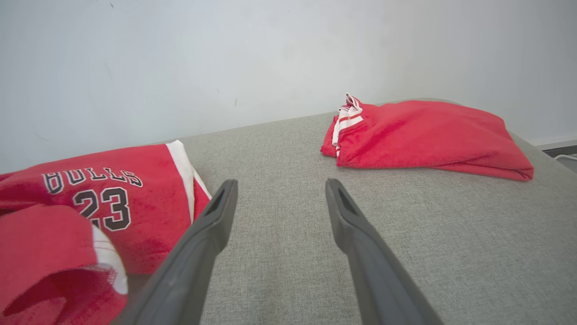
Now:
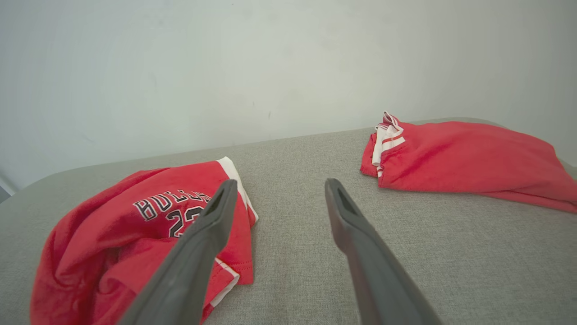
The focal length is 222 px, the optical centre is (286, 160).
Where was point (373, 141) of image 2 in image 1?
[334, 123]
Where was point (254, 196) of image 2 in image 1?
[214, 183]
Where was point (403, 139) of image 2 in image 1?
[360, 118]
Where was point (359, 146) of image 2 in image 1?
[322, 129]
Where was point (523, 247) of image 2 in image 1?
[472, 215]
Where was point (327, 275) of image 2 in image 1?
[282, 255]
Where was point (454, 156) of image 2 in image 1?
[409, 132]
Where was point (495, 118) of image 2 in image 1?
[455, 99]
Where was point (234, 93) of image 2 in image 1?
[197, 80]
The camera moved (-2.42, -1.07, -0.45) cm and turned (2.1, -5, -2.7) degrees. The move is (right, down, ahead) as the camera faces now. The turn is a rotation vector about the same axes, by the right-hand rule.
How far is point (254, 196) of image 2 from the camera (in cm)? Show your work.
Match in image 1: (214, 183)
Lens distortion: small
With the camera's turn undone = (214, 183) rotated by (-2.1, 5, 2.7) degrees = (233, 188)
Shift in x = 233 - 254 = -21 px
Pixels from centre = 233 - 286 = -53 px
Depth = (focal length * move right - pixels from centre * move ahead) / shift = (222 * (-2.42) - (-53) * (-0.45)) / (-21) = (-537.24 - 23.85) / (-21) = -561.09 / (-21) = 26.7 cm
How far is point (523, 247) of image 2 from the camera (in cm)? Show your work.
Match in image 1: (472, 215)
Lens distortion: too large to triangulate
Depth ≈ 17.1 cm
